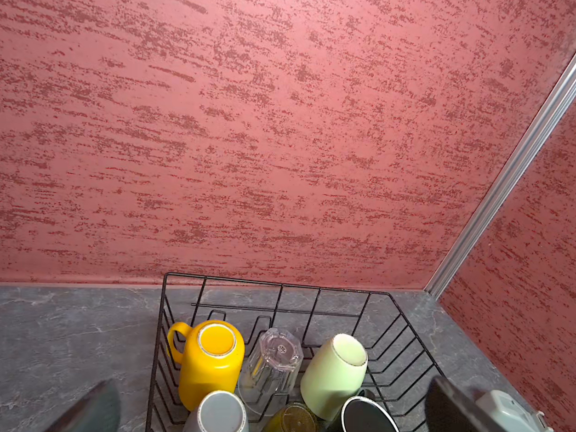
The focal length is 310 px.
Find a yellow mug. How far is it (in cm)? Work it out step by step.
Pixel: (212, 355)
Opposite edges: (181, 366), (244, 354)
Apparent size = sqrt((244 - 181)^2 + (366 - 354)^2) = 64 px
True size ≈ 8.0 cm
Distance = focal length * true size / apparent size = 310 * 8.0 / 64 = 38.8 cm
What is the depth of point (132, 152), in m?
0.500
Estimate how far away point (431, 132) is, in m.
0.662
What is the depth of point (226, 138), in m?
0.532
